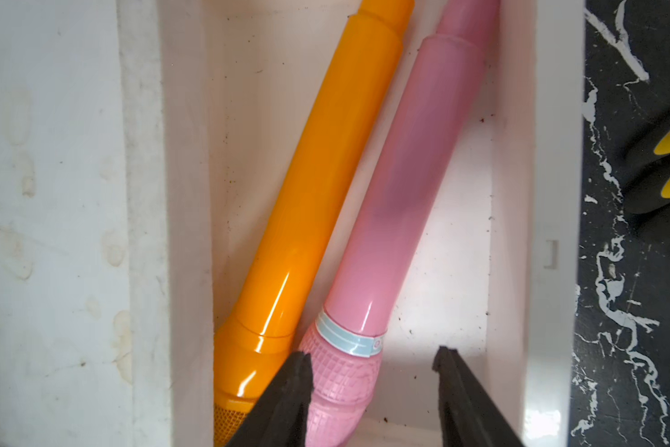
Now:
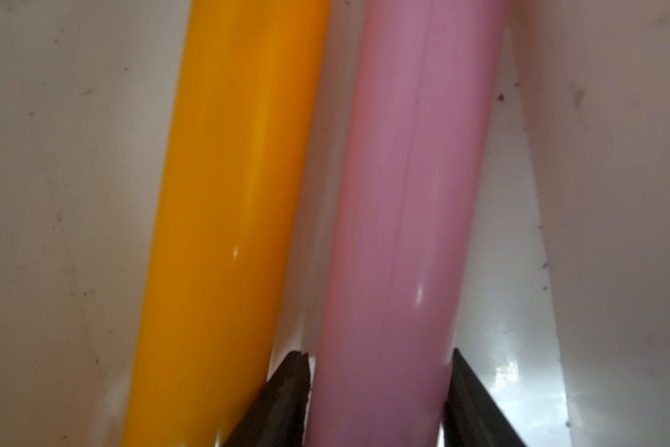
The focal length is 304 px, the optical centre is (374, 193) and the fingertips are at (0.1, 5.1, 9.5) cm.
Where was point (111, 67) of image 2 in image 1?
[275, 60]
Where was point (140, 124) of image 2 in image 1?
[281, 96]
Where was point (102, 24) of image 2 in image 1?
[274, 37]
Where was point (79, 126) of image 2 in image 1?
[251, 90]
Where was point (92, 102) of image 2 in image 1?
[260, 77]
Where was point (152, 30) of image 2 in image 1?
[300, 46]
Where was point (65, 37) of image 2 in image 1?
[254, 40]
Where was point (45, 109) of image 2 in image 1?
[234, 76]
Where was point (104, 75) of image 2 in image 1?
[268, 65]
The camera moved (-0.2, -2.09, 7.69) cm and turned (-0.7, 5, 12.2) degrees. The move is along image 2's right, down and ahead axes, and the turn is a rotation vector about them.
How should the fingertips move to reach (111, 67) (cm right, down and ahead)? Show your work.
Match in image 1: (275, 60)
Lens distortion: small
Without the rotation = (275, 60) rotated by (0.7, -5, -12.2) degrees = (216, 78)
Disparity in x = 216 - 111 = 105 px
Pixels from centre = 216 - 374 = -158 px
Depth = (focal length * move right - pixels from centre * move ahead) / disparity = (304 * (-0.2) - (-158) * 7.69) / 105 = (-60.8 - (-1215.02)) / 105 = 1154.22 / 105 = 11.0 cm
Right of the camera ≈ -9.6 cm
Down from the camera ≈ -4.3 cm
From the fingertips = (right, down, depth) - fingertips = (-9.6, -4.3, 11.0) - (0.1, 5.1, 9.5) = (-9.7, -9.4, 1.5) cm
Between the fingers? no
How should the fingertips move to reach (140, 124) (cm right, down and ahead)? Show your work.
Match in image 1: (281, 96)
Lens distortion: small
Without the rotation = (281, 96) rotated by (0.7, -5, -12.2) degrees = (231, 114)
Disparity in x = 231 - 140 = 91 px
Pixels from centre = 231 - 374 = -143 px
Depth = (focal length * move right - pixels from centre * move ahead) / disparity = (304 * (-0.2) - (-143) * 7.69) / 91 = (-60.8 - (-1099.67)) / 91 = 1038.87 / 91 = 11.4 cm
Right of the camera ≈ -8.8 cm
Down from the camera ≈ -2.4 cm
From the fingertips = (right, down, depth) - fingertips = (-8.8, -2.4, 11.4) - (0.1, 5.1, 9.5) = (-8.9, -7.5, 1.9) cm
Between the fingers? no
